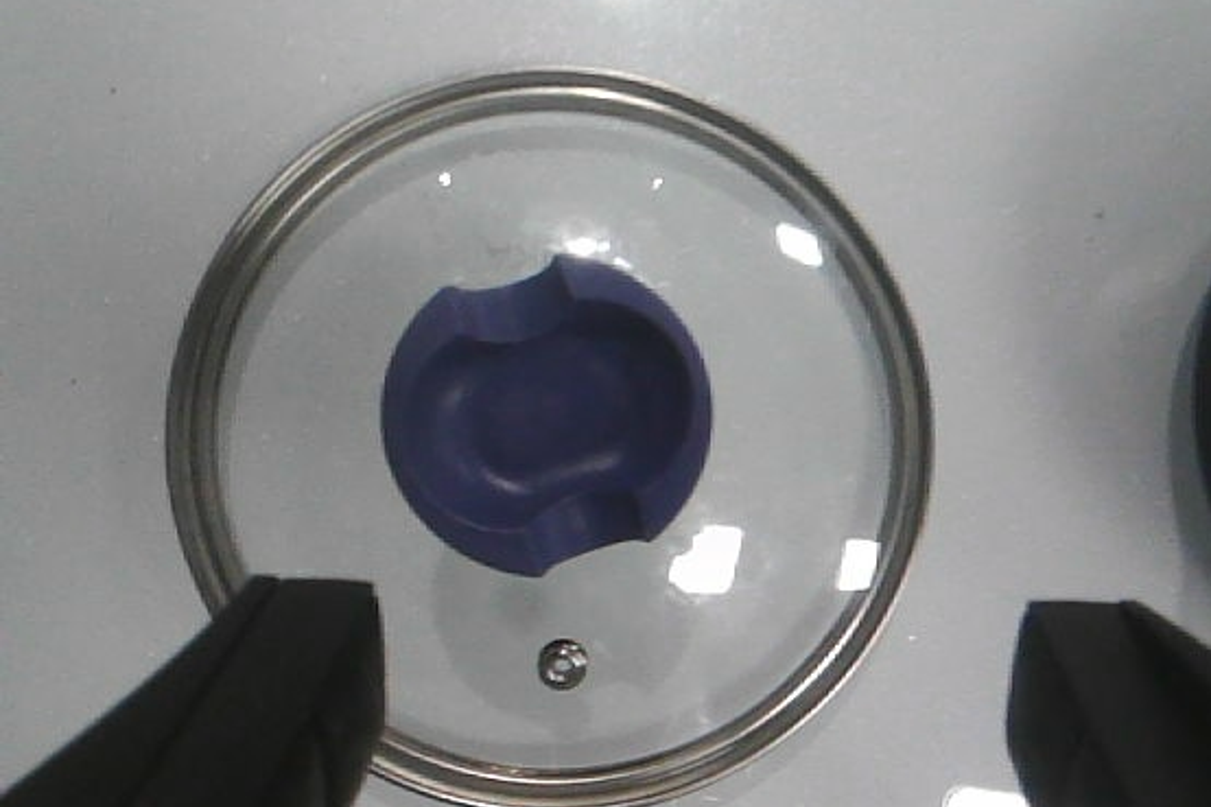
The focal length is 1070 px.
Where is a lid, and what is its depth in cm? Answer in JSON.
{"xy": [547, 359], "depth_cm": 20.9}
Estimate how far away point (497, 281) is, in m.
0.261
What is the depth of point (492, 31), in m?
0.268
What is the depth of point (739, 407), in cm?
26.1
